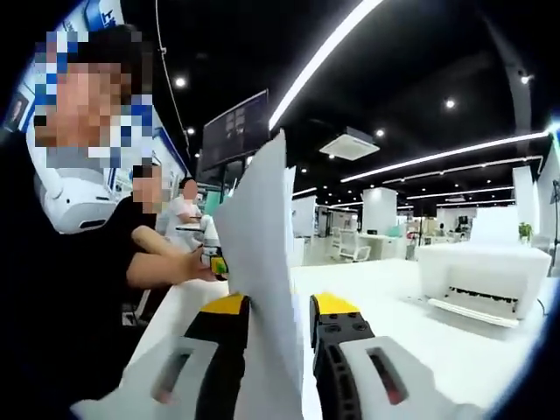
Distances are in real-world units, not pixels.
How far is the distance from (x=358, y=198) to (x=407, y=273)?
17.211 feet

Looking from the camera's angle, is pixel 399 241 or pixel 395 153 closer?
pixel 399 241

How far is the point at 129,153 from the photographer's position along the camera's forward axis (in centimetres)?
167.6

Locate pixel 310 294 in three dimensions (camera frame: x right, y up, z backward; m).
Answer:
(0.083, -0.219, -0.454)

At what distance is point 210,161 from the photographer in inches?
43.03

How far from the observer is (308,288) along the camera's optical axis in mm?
505

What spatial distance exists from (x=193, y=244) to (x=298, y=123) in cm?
282.9

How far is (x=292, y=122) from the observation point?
3.22 meters

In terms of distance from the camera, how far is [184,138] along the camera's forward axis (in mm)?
3933

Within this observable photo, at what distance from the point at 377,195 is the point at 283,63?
4.93 meters

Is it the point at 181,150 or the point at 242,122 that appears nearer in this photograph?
the point at 242,122

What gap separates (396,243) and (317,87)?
3083 mm

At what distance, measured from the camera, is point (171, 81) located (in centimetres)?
196.8

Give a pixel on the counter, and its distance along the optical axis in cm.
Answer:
(411, 337), 20.1 cm

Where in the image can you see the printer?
(481, 278)

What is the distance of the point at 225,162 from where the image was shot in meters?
1.00

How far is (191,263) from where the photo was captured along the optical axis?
0.40 m

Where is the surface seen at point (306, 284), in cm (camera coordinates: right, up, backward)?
(8.5, -22.3, -53.5)

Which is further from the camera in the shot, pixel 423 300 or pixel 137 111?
pixel 137 111
